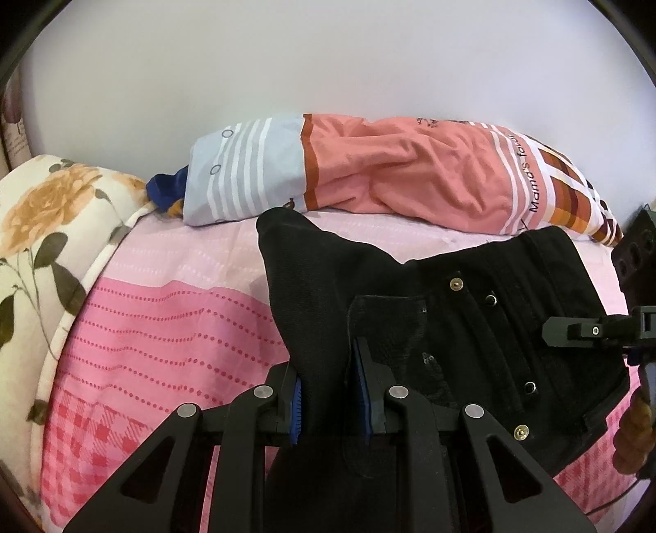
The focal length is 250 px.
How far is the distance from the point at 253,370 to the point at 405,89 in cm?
41.9

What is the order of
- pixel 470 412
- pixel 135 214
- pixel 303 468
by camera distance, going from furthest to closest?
1. pixel 135 214
2. pixel 303 468
3. pixel 470 412

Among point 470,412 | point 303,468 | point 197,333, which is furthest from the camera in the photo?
point 197,333

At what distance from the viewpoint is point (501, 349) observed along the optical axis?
0.125 m

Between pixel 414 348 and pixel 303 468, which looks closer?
pixel 303 468

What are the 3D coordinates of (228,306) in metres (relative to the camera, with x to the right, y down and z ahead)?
(-0.079, 0.023, 0.187)

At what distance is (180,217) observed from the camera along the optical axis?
264 millimetres

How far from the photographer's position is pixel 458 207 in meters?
0.280

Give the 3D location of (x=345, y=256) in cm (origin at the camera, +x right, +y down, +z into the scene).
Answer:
(1.1, -1.4, 16.4)

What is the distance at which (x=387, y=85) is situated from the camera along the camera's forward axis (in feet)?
0.974

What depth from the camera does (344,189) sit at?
0.283 meters

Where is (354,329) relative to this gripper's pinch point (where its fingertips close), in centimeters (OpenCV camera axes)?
(1.5, -0.4, 1.5)

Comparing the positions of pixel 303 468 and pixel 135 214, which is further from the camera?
pixel 135 214

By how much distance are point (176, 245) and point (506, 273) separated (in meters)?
0.302

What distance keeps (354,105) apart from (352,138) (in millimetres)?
113

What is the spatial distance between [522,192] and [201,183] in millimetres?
415

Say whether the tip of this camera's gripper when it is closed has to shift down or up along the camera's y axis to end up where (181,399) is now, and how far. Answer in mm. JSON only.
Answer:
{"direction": "down", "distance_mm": 45}

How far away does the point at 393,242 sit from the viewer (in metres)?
0.265

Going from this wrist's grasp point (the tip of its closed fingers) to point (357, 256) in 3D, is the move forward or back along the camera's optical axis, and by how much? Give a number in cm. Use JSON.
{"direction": "forward", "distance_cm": 3.8}

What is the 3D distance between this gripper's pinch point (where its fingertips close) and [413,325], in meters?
0.055

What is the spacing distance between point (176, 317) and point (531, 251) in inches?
11.56

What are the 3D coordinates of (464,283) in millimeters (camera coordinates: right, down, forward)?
(96, 4, 160)

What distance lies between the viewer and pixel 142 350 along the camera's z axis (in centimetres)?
16.0

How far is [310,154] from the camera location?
0.833 feet

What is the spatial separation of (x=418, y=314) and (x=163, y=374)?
18.6 centimetres

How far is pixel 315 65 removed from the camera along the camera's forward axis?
276 mm

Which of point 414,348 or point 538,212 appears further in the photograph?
point 538,212
